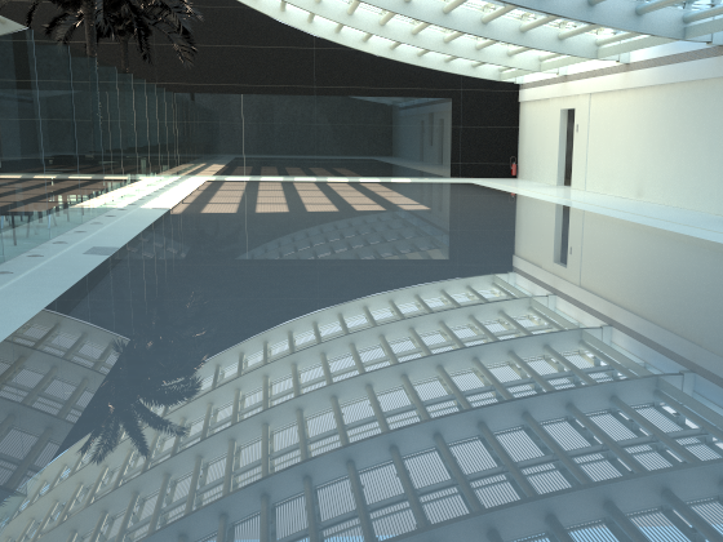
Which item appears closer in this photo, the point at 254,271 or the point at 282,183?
the point at 254,271

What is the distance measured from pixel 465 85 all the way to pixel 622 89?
40.3ft

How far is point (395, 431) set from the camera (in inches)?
229

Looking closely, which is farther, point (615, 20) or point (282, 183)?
point (282, 183)

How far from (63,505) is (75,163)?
566 inches

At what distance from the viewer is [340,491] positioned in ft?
15.7

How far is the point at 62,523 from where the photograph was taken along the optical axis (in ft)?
14.4

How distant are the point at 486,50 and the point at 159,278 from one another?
24075 millimetres

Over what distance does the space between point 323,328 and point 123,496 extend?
4.41 meters

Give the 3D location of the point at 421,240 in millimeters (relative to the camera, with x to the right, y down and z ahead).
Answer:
(889, -425, 16909)

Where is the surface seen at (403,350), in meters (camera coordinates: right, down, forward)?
(0.30, 0.57, 8.12)

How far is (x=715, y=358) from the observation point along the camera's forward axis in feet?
25.8

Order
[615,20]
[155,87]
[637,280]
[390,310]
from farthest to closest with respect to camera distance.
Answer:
1. [155,87]
2. [615,20]
3. [637,280]
4. [390,310]

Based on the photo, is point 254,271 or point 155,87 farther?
point 155,87

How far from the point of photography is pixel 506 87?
136ft

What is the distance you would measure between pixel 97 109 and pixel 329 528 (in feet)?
58.4

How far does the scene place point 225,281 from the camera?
11925 mm

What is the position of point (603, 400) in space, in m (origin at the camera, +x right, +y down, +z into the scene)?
(1.42, 0.75, 6.53)

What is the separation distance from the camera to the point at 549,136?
37032 mm

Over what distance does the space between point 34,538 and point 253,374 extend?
3.10 m

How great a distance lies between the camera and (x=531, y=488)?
4819 mm

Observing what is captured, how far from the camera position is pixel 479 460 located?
17.3 feet

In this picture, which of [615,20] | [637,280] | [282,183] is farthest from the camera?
[282,183]
